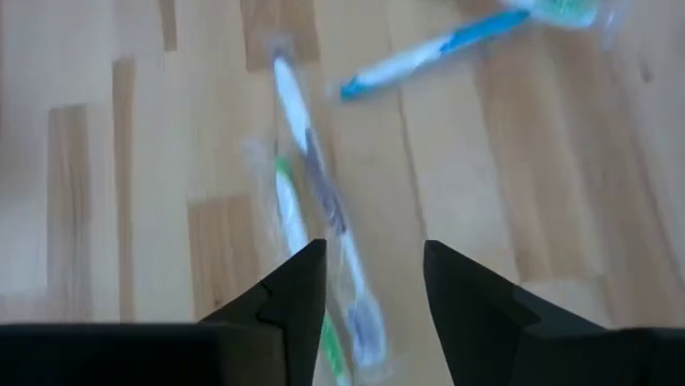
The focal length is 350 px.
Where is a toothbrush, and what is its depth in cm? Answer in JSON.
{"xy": [365, 325], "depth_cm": 18.3}
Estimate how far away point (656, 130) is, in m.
0.189
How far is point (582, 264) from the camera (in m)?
0.180
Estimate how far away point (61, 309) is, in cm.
19.7
